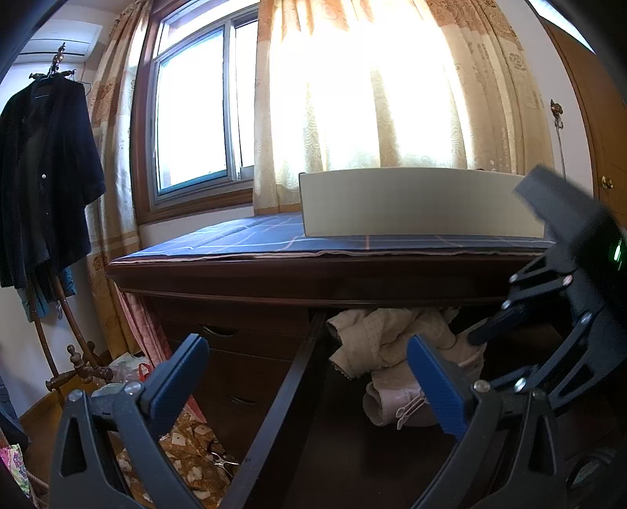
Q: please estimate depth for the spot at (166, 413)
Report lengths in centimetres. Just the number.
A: 6.3
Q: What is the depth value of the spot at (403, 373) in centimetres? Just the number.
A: 20.1
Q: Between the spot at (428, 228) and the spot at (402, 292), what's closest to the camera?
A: spot at (402, 292)
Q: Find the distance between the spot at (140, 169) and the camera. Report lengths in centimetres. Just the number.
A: 101.6
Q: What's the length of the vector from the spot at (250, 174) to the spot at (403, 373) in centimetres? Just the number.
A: 92.4
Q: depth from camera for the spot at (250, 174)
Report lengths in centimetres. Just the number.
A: 91.7
